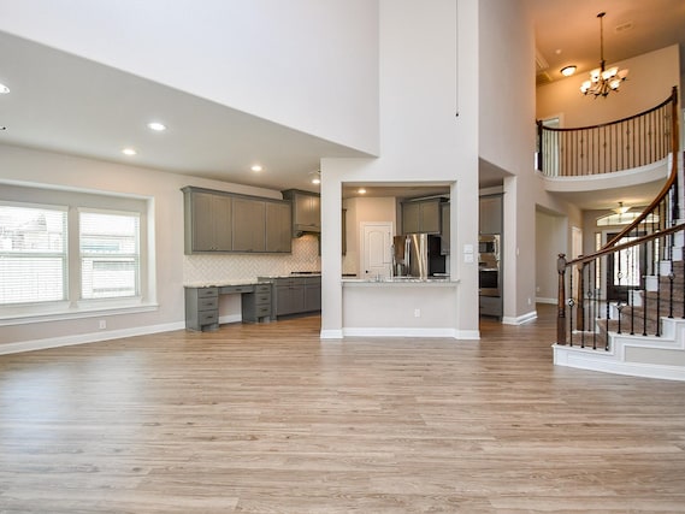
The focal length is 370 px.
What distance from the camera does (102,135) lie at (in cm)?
425

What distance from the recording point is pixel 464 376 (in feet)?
12.2

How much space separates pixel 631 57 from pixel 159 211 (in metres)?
10.9

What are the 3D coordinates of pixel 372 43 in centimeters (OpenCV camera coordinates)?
(42, -305, 527)

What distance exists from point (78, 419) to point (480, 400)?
3124mm

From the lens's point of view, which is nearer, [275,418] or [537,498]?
[537,498]

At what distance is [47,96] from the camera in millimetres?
3194

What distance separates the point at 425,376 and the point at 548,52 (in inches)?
348

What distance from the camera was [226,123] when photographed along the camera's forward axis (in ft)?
13.0

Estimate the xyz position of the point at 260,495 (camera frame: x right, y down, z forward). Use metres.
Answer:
(-0.41, 1.18, 1.79)

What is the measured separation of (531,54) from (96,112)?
7.92 meters

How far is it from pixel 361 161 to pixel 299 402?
3.61 m

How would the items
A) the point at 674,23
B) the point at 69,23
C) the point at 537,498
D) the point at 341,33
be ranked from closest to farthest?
the point at 537,498 → the point at 69,23 → the point at 341,33 → the point at 674,23

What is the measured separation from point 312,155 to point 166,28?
8.13ft

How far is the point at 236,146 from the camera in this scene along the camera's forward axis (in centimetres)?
475

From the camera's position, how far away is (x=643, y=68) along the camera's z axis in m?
8.68

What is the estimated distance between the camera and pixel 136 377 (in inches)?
142

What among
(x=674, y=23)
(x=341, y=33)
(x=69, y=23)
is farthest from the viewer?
(x=674, y=23)

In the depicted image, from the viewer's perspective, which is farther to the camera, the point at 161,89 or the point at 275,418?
the point at 161,89

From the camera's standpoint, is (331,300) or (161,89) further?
(331,300)

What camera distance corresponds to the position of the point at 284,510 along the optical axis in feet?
5.54

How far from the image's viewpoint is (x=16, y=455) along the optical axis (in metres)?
2.13

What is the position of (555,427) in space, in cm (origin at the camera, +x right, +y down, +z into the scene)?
(146, 117, 258)
